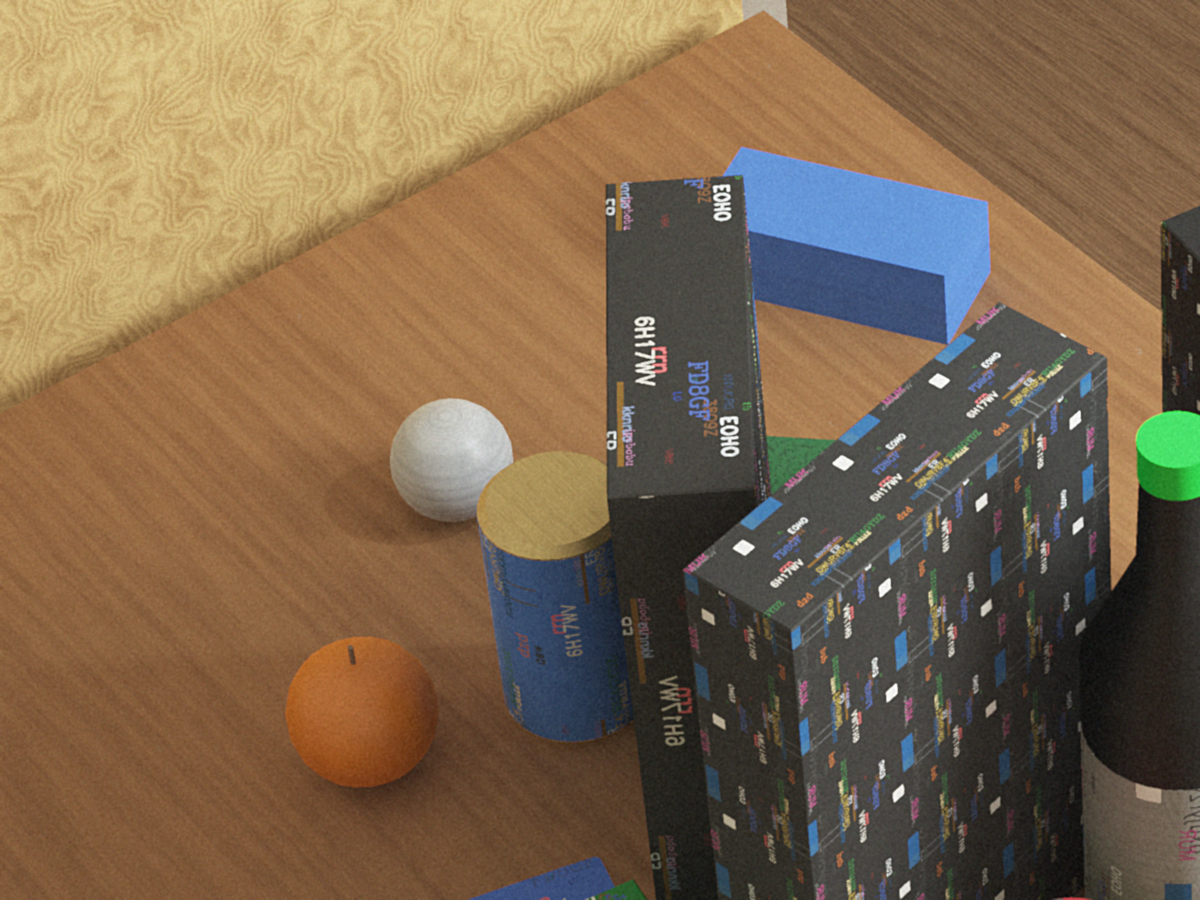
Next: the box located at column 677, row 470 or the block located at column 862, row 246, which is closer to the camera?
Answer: box
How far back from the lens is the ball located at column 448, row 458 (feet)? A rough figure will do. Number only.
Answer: 7
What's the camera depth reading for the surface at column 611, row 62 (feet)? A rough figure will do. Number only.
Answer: 8
